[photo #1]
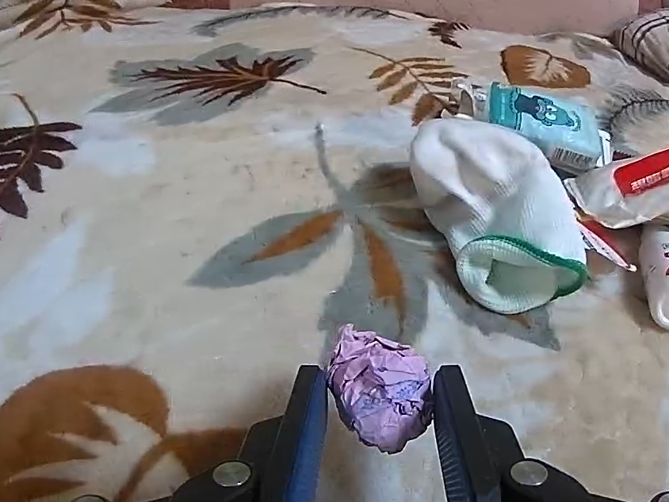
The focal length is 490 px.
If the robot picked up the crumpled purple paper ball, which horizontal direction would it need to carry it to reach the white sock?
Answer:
Right.
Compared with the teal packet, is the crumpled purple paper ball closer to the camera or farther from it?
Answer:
Closer.
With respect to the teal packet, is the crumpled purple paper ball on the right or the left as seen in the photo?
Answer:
Left.
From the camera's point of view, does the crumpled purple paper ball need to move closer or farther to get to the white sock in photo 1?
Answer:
Farther.
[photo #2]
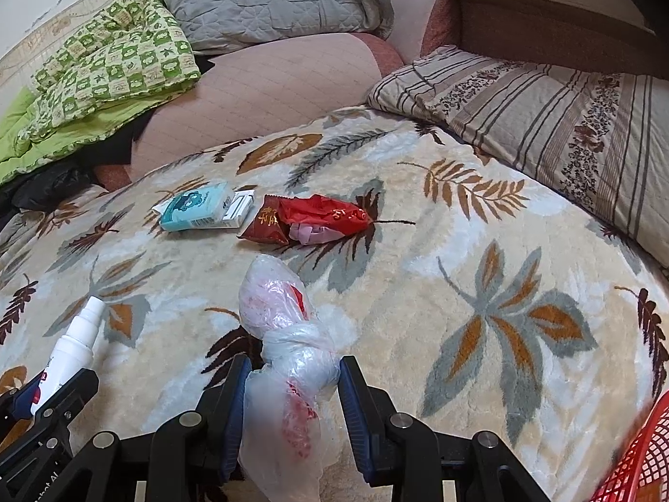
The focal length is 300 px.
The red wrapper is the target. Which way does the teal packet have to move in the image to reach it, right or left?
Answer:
Right.
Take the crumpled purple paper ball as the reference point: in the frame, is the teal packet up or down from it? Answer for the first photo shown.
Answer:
Up.
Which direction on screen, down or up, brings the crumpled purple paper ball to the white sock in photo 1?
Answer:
Up.
